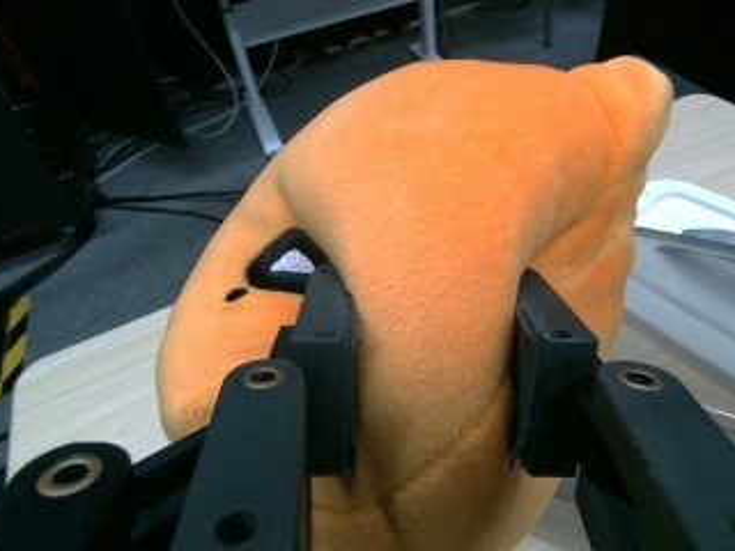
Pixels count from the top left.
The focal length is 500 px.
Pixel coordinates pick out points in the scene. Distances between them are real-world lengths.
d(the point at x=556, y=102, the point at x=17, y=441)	46.4 cm.
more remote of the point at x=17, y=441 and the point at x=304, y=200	The point at x=17, y=441.
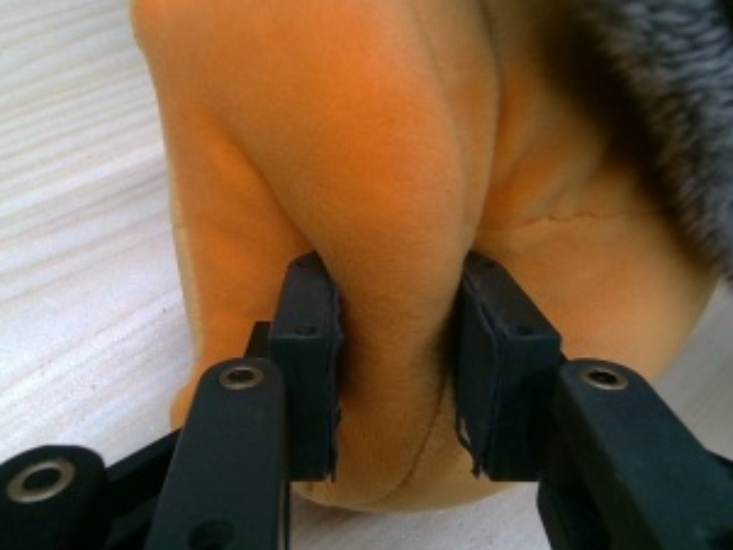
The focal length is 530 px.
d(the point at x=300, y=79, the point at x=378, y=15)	1.4 cm.
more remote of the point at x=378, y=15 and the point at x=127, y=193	The point at x=127, y=193.
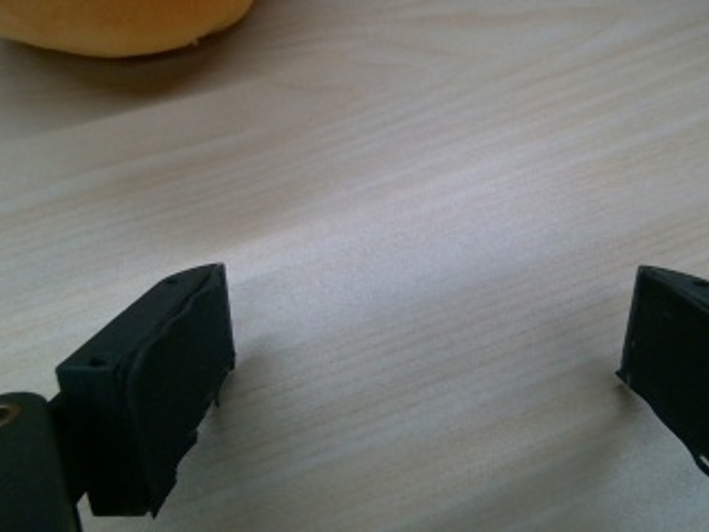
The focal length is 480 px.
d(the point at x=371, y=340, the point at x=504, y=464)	3.8 cm.
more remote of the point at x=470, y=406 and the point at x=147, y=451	The point at x=470, y=406.
